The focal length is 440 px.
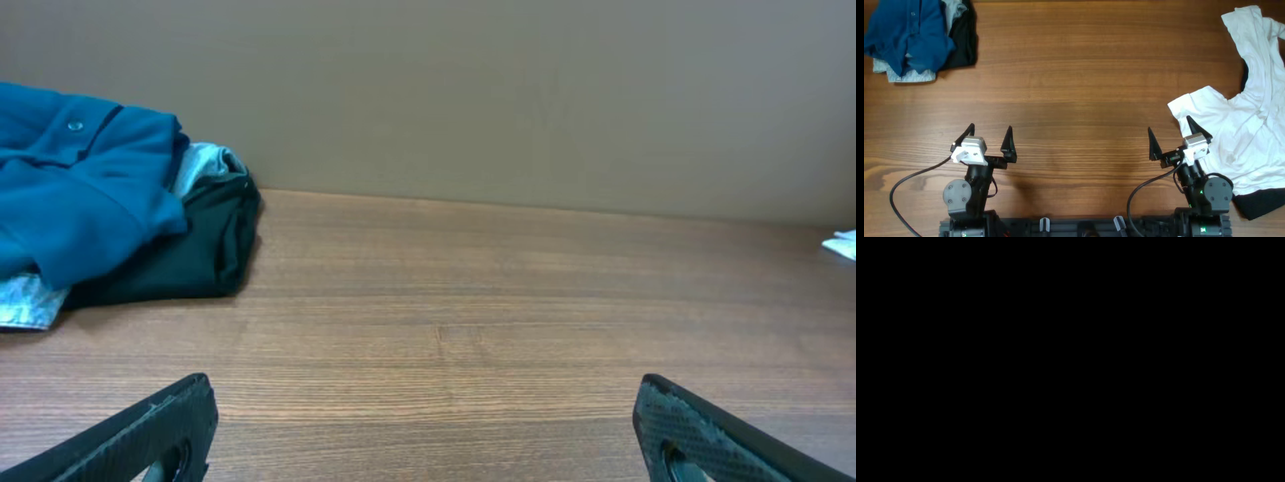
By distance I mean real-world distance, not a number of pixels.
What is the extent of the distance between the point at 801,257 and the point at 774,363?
32.8cm

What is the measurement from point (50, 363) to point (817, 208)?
1040mm

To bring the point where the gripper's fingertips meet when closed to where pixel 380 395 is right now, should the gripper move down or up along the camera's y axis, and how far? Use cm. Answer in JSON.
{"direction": "down", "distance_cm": 7.7}

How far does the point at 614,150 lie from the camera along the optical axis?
0.624 metres

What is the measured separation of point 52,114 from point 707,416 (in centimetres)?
54.5

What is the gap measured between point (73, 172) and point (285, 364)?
0.827ft

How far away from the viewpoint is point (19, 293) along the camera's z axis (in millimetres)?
311

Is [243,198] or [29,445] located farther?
[243,198]

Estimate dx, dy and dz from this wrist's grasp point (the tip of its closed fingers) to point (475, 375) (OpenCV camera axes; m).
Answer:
(0.038, 0.072, 0.249)

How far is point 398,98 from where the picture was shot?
0.545 metres

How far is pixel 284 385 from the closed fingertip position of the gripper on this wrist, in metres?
0.249

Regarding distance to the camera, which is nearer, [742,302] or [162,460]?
[162,460]

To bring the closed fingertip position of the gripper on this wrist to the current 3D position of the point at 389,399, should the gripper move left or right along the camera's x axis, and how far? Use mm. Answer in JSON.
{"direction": "left", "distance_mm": 28}

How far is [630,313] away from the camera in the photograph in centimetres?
44.6

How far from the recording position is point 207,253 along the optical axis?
37.5 centimetres

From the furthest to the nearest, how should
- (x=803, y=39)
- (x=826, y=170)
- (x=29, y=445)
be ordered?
(x=826, y=170) → (x=803, y=39) → (x=29, y=445)

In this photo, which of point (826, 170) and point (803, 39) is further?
point (826, 170)

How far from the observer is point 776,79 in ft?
1.947

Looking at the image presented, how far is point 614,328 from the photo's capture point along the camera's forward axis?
422 millimetres

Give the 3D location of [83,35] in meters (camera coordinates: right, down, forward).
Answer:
(-0.373, -0.224, 0.464)

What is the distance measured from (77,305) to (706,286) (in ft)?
2.101

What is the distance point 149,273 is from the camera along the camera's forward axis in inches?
14.14

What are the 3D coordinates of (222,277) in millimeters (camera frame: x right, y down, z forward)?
(-179, 31, 377)

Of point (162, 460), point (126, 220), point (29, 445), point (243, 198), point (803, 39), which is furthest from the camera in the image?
point (803, 39)

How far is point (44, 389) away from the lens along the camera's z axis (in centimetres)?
28.2

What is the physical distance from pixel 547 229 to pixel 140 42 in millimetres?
538

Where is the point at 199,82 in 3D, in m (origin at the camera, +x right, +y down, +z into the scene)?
(-0.268, -0.188, 0.505)
